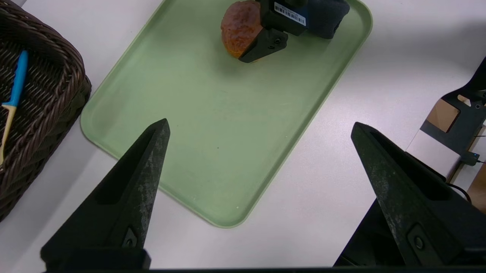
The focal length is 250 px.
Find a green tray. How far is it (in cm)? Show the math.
Location: (238, 107)
Edge pixels: (149, 20), (306, 126)
Apparent span = √((306 - 149)² + (126 - 20)²) = 189 px
Actual span ≈ 27.4 cm
Depth = focal length × actual span / apparent span = 250 × 27.4 / 189 = 36.2 cm
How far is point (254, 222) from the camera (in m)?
0.344
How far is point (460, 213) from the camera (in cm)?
7.0
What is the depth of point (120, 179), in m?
0.085
